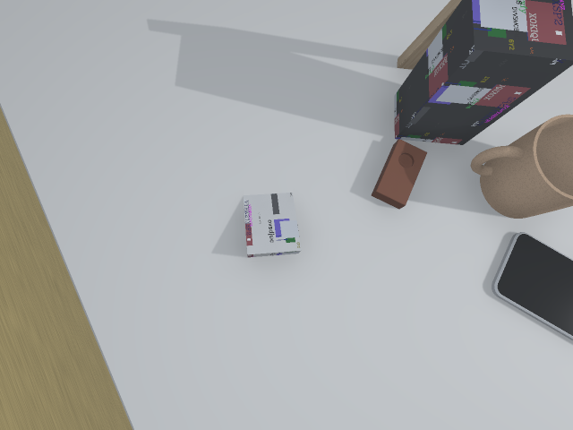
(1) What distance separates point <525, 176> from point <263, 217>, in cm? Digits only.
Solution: 23.6
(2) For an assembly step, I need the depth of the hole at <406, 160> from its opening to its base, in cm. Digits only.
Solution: 0.4
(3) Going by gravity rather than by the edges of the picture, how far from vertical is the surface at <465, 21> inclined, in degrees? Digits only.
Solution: 0
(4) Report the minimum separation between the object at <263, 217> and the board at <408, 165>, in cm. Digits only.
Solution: 7.9
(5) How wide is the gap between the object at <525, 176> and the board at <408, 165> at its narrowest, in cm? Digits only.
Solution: 4.2
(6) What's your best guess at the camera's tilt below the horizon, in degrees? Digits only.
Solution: 77
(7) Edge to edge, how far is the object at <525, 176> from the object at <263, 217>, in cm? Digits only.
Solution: 17.5
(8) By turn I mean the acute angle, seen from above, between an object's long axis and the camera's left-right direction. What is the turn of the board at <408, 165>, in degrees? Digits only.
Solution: 65
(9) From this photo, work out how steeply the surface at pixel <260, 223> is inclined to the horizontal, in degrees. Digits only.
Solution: 21
